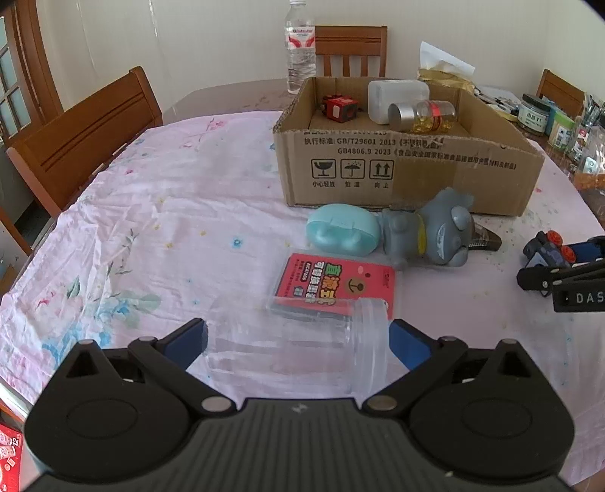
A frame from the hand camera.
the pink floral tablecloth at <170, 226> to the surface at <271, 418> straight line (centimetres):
24
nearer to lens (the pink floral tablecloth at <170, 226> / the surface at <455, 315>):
surface at <455, 315>
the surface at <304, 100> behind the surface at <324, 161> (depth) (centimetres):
10
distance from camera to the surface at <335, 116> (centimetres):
36
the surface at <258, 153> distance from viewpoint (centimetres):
34
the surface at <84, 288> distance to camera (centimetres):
21
